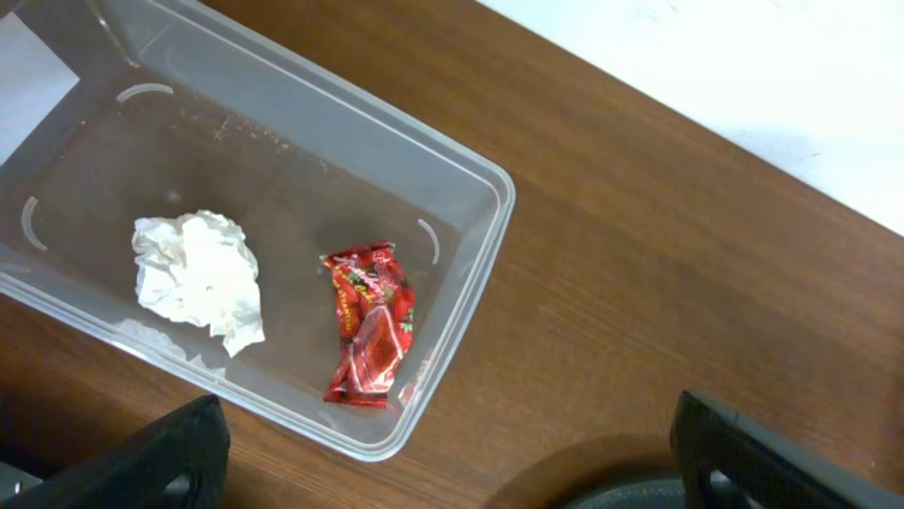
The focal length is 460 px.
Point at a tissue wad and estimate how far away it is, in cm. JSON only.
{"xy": [195, 287], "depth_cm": 29.4}
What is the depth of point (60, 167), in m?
0.325
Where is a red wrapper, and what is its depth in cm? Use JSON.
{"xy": [375, 294], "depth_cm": 32.1}
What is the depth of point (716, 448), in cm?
8.0
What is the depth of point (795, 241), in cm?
44.9
